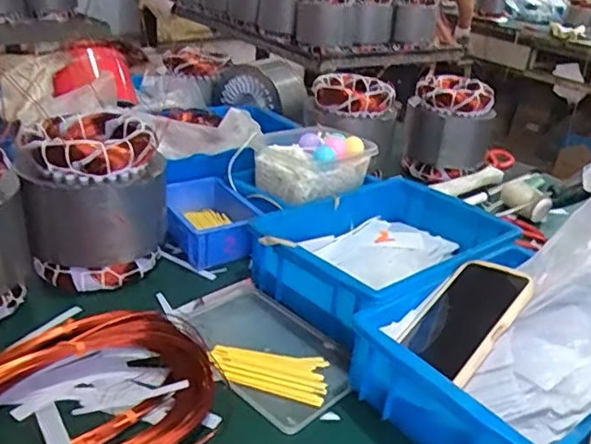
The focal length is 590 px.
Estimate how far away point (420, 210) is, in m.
0.65
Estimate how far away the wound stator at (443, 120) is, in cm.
106.6
